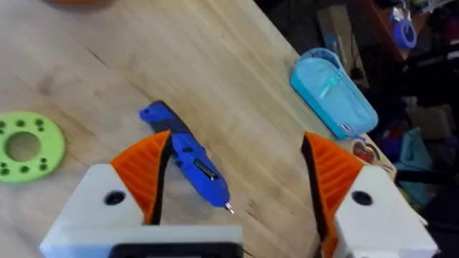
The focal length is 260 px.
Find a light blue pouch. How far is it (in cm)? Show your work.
Pixel: (333, 94)
Endpoints: (302, 53), (358, 135)
Span in pixels = √((358 − 302)² + (135 − 53)²) = 99 px
Real span ≈ 23.9 cm
Depth = focal length × real span ÷ span in pixels = 260 × 23.9 ÷ 99 = 62.8 cm
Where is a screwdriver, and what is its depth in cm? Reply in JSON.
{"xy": [188, 161], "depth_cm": 41.8}
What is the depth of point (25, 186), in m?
0.347
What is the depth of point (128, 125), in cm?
41.8
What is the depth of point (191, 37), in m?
0.490
